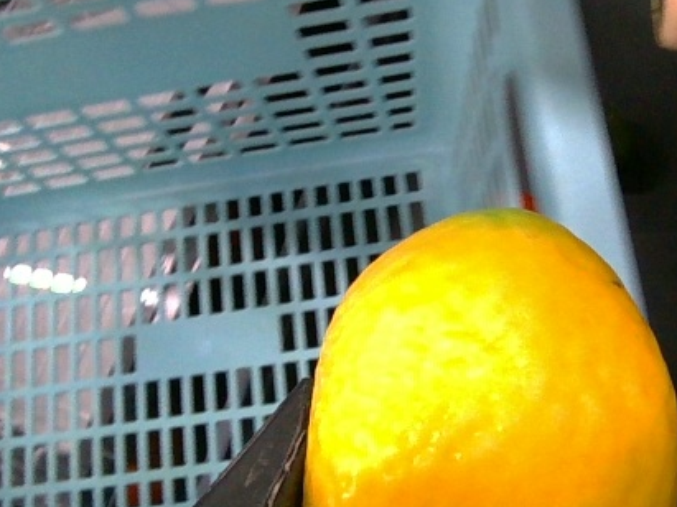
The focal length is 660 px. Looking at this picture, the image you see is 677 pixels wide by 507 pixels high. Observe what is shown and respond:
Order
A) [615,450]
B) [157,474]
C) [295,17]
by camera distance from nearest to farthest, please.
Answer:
[615,450] < [295,17] < [157,474]

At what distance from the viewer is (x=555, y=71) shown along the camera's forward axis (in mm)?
191

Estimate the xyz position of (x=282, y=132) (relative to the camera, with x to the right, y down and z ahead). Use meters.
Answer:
(-0.030, -0.067, 0.369)

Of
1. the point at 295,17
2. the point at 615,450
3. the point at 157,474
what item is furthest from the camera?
the point at 157,474

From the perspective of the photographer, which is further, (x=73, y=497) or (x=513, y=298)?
(x=73, y=497)

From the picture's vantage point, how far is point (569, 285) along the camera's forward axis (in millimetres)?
71

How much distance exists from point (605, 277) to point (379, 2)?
8.79 inches

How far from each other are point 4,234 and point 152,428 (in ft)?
0.503

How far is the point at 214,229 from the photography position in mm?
395

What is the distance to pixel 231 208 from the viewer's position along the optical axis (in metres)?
0.399

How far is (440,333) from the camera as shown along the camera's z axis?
69 millimetres

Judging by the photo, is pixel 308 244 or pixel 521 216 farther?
pixel 308 244

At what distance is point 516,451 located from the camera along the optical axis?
0.207 ft

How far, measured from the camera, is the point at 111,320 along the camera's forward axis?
0.404m

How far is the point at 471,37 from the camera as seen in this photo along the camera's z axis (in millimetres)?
266

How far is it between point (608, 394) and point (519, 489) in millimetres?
14

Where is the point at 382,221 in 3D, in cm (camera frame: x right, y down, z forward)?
(2.7, -1.9, 38.8)

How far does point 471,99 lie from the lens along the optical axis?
288mm

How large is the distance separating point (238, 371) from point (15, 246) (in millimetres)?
161

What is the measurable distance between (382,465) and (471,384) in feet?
0.040

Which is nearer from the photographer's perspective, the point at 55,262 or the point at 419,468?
the point at 419,468

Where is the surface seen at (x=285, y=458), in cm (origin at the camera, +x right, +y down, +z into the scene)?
(-0.6, 2.3, 7.4)
